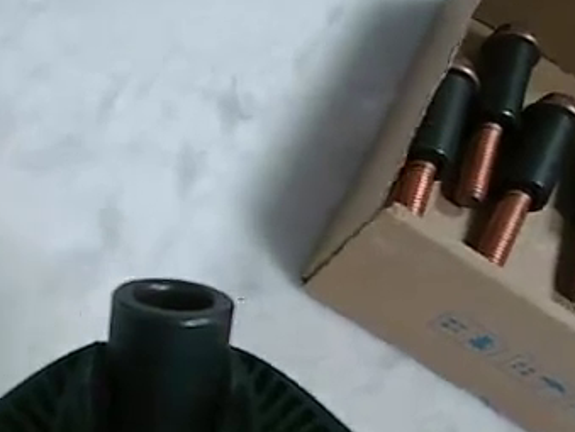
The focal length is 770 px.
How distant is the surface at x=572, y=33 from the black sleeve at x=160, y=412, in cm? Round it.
Approx. 22 cm.
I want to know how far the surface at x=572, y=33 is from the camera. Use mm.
Approx. 286 mm.
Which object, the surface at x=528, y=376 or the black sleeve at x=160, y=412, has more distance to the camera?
The surface at x=528, y=376.
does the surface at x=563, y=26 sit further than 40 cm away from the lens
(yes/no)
No.
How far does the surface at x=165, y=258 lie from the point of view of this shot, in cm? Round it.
Approx. 23 cm.
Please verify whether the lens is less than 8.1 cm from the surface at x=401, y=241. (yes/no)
No.
